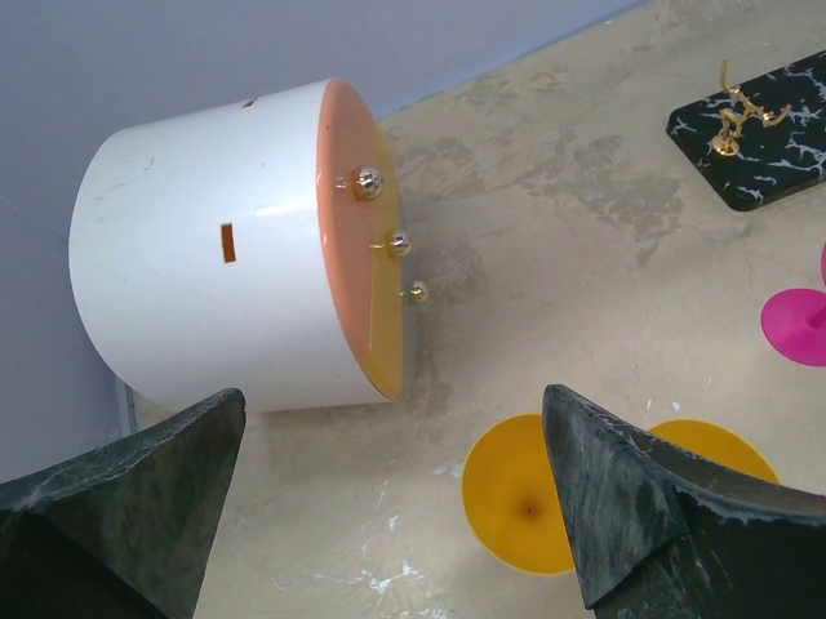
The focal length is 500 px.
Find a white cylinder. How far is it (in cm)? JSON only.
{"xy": [234, 265], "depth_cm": 28.4}
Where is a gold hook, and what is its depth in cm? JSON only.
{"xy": [724, 142], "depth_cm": 51.2}
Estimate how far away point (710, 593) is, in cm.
6.7
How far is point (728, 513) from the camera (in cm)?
6.2
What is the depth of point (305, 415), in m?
0.489
